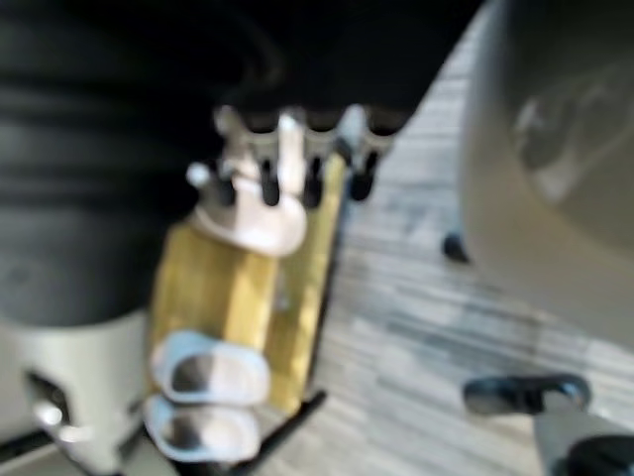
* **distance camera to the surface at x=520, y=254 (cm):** 13.4
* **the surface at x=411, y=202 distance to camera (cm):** 67.5
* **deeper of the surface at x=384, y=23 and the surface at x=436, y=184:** surface at x=436, y=184
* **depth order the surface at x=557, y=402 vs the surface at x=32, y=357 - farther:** surface at x=557, y=402
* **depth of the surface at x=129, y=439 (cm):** 16.3
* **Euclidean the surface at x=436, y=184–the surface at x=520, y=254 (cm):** 56.5
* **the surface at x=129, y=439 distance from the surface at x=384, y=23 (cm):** 20.4
